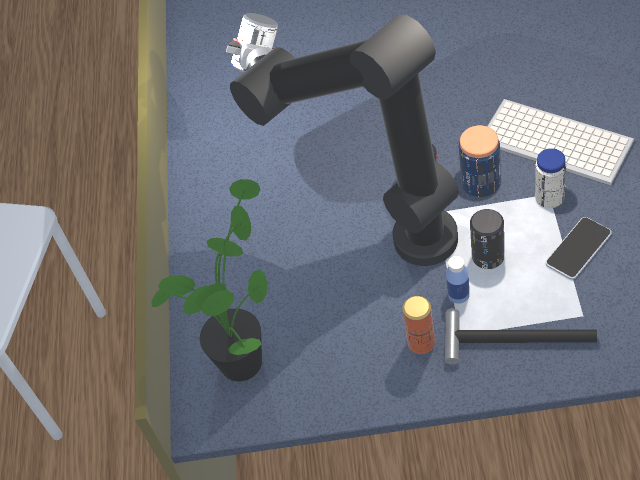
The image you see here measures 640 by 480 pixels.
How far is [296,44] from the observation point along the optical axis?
9.129 ft

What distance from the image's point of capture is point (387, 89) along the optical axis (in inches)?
77.26

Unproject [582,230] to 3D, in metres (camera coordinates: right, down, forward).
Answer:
(0.533, -0.019, 2.340)

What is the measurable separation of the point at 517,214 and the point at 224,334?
2.189 feet

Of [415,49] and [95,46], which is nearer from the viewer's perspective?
[415,49]

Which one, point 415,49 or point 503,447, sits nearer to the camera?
point 415,49

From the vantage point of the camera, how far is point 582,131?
2.48m

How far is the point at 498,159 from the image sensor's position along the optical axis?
2363 mm

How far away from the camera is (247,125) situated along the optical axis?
265.0cm

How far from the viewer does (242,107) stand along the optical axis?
7.141 feet

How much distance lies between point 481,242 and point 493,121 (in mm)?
393

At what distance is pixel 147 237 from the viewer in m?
2.28

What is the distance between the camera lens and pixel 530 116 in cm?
252.5

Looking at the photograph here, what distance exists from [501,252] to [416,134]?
0.35 meters

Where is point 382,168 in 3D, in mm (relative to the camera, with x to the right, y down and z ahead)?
(137, -156, 2520)

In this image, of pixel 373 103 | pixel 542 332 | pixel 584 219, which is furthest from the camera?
pixel 373 103

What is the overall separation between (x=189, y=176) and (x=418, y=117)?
704 mm
